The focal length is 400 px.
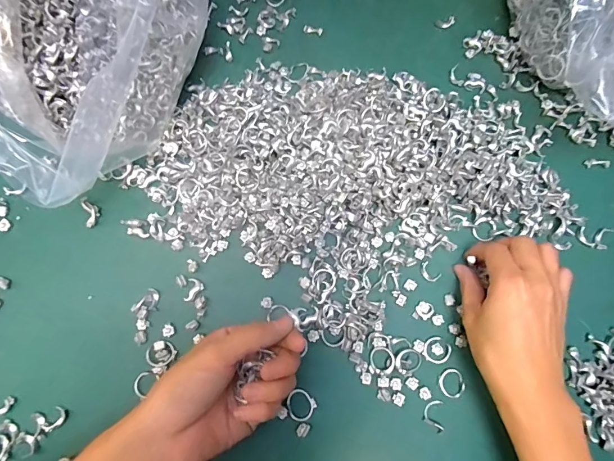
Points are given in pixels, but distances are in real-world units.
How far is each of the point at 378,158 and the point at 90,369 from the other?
29.8cm

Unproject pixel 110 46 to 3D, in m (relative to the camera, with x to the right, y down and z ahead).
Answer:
(-0.169, -0.159, 0.344)

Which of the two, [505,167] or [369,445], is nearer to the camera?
[369,445]

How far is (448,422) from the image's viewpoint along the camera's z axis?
315 mm

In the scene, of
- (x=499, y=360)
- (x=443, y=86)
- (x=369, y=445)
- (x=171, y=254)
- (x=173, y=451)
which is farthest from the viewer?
(x=443, y=86)

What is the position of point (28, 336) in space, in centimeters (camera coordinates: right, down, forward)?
(-23.4, 8.9, 33.5)

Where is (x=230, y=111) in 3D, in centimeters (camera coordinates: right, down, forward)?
(-7.1, -11.0, 36.7)

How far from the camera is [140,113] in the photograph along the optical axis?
0.367m

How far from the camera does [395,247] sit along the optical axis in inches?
13.74

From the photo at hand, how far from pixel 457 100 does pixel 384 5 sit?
5.18 inches

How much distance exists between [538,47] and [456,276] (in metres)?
0.238

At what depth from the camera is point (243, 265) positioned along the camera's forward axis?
34.7 cm

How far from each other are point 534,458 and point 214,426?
0.204m

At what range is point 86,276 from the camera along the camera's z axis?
13.67 inches

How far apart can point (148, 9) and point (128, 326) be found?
0.898 feet

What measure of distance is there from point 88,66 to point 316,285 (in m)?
0.271

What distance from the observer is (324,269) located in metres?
0.341

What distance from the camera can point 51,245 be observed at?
1.162 feet

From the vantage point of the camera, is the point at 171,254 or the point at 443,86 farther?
the point at 443,86

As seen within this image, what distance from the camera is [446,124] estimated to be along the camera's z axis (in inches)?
14.51

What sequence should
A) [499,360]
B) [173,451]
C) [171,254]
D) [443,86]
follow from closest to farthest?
[173,451]
[499,360]
[171,254]
[443,86]

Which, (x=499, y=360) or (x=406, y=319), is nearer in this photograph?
(x=499, y=360)

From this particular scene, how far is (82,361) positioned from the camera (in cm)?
32.8
